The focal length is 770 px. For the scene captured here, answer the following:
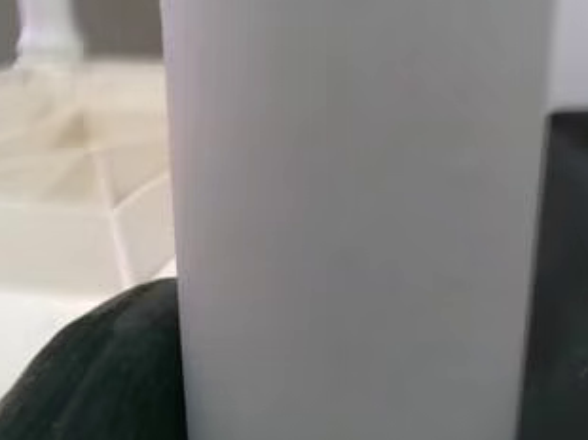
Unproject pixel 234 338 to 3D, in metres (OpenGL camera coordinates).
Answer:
(-0.006, -0.011, -0.074)

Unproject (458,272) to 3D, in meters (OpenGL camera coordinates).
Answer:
(0.015, -0.005, -0.069)

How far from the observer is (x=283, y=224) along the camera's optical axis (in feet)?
0.227

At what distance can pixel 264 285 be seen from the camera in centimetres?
7.1

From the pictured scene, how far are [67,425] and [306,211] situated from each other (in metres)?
0.028

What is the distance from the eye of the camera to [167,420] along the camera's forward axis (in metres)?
0.079

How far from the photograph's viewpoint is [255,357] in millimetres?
73

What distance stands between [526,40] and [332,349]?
1.28 inches

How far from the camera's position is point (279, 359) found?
0.072 meters

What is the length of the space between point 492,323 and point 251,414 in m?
0.025

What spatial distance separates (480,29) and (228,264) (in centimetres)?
3.1

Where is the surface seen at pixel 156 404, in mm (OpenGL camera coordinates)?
(-13, -18, -78)

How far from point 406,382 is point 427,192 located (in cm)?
1.8

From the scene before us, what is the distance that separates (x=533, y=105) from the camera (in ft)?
0.218

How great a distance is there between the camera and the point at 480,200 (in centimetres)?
6.8

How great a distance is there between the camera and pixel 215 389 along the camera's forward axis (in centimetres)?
7.7

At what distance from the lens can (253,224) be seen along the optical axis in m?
0.070
